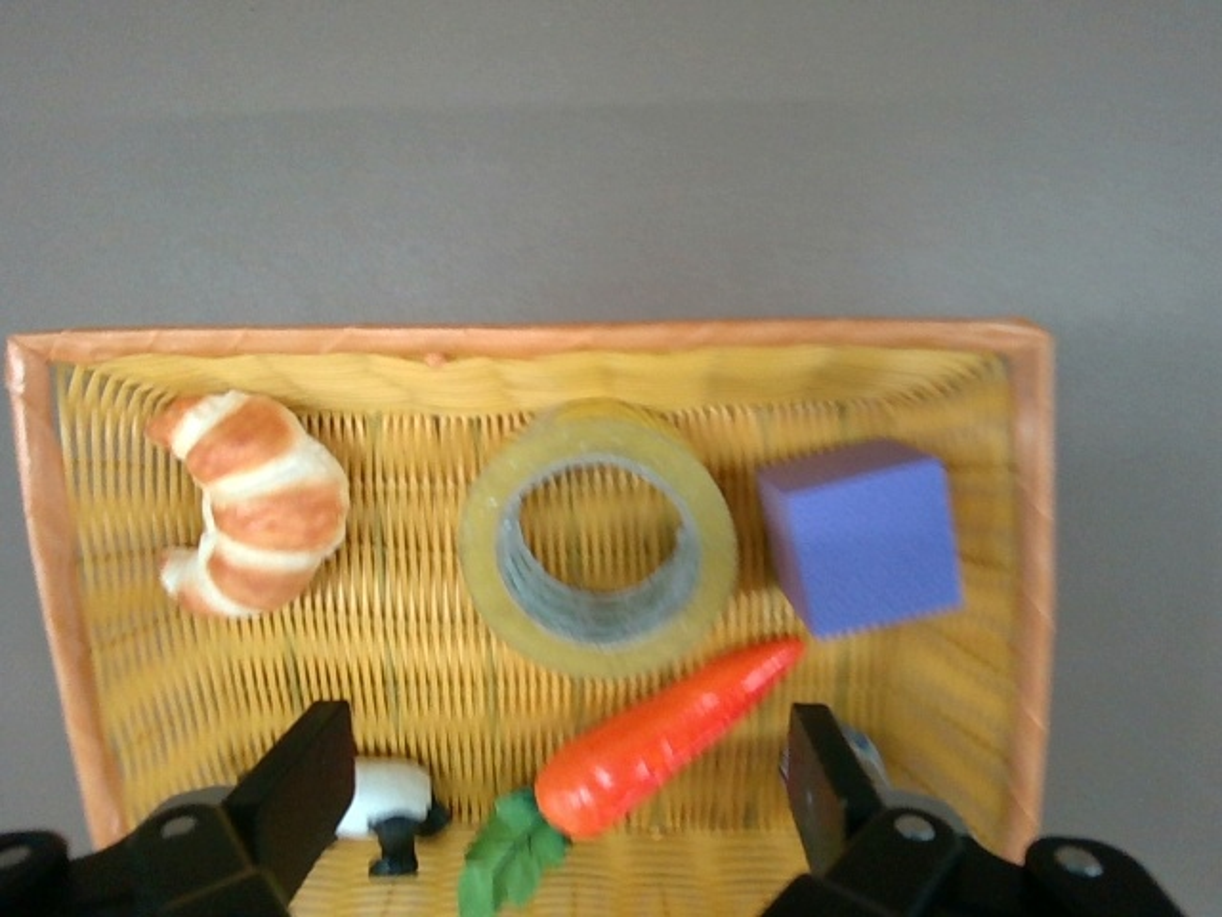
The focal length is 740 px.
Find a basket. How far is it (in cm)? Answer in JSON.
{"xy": [176, 698], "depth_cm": 34.0}
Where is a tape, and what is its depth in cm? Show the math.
Location: (634, 629)
Opposite edges: (510, 444), (688, 649)
Size in pixels = sqrt((688 - 510)**2 + (649 - 444)**2) = 271 px
Real size ~ 11.2 cm
Distance = focal length * real size / size in pixels = 740 * 11.2 / 271 = 30.6 cm
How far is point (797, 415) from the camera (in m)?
0.331
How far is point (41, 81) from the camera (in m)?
0.316
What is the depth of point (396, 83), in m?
0.315
